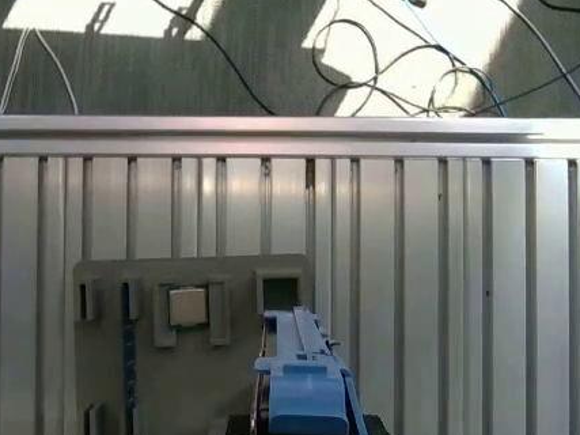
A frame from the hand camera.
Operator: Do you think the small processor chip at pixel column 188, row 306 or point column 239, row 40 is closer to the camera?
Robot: The small processor chip at pixel column 188, row 306
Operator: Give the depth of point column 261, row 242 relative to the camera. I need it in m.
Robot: 0.483 meters
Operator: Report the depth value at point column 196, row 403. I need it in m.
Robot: 0.462 meters
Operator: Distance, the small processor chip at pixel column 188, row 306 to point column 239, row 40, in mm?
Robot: 1025 millimeters
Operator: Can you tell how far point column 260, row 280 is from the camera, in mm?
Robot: 445 millimeters
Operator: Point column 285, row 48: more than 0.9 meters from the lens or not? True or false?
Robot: True
